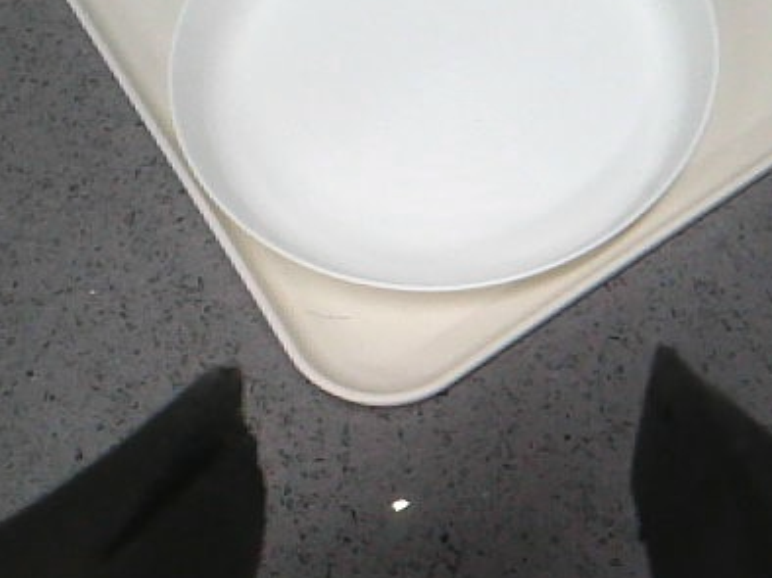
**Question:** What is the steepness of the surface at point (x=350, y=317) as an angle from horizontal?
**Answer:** ~1 degree

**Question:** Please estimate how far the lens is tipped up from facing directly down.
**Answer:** ~25 degrees

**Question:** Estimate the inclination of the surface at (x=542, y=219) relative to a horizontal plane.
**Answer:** ~7 degrees

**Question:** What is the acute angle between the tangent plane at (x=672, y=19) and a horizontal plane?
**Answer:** ~29 degrees

